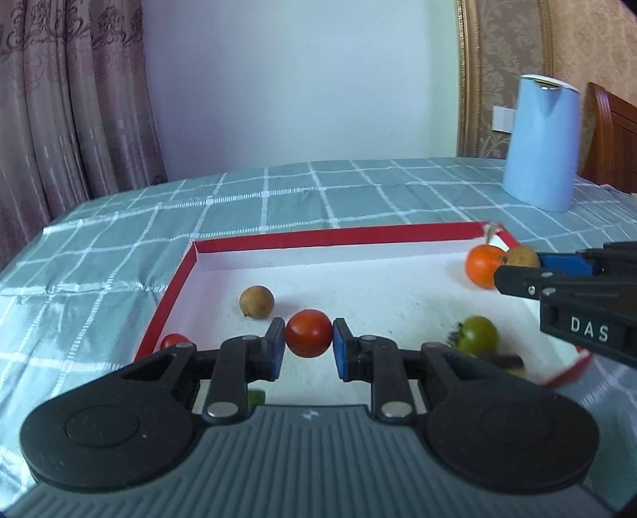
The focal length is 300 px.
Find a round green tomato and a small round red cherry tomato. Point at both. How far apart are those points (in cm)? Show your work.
Round green tomato: pixel (476, 335), depth ≈ 16.6 cm
Small round red cherry tomato: pixel (308, 330), depth ≈ 13.6 cm
Offset in the image plane ≈ 11.0 cm
Depth offset = 16.6 − 13.6 = 3.0 cm
Straight-line distance = √(offset in the image plane² + depth offset²) = √(11.0² + 3.0²) = 11.4 cm
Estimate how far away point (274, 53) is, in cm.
90.9
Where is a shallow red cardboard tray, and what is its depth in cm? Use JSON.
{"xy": [399, 281], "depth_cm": 26.3}
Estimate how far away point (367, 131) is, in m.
1.031
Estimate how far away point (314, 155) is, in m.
1.110
